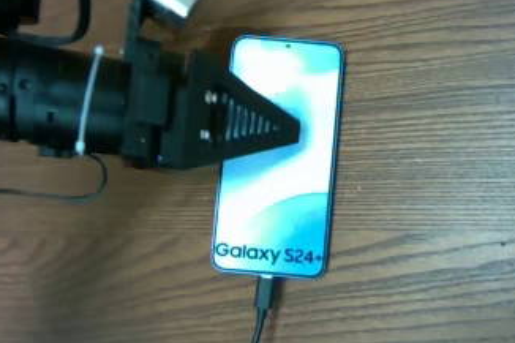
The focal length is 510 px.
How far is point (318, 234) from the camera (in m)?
0.339
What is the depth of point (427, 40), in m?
0.332
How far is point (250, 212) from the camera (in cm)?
34.8
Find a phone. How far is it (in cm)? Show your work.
Location: (275, 190)
Opposite edges: (268, 273), (288, 40)
Span in pixels = √((288 - 268)² + (273 - 40)²) = 234 px
Physical span ≈ 15.9 cm
Depth = focal length · physical span / span in pixels = 510 · 15.9 / 234 = 34.7 cm
